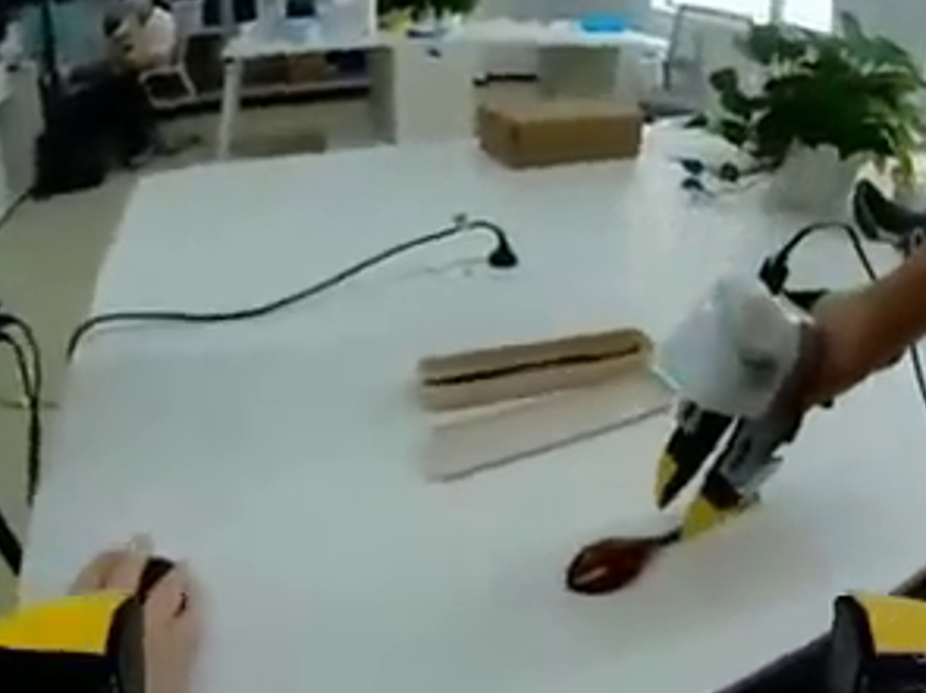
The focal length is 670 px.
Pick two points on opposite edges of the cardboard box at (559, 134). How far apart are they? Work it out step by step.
True size ≈ 32.3 cm
Edges: (478, 134), (638, 134)
Size in the image = 638 - 478 = 160 px
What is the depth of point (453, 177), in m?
1.165
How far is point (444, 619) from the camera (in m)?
0.397
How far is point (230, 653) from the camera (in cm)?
35.2
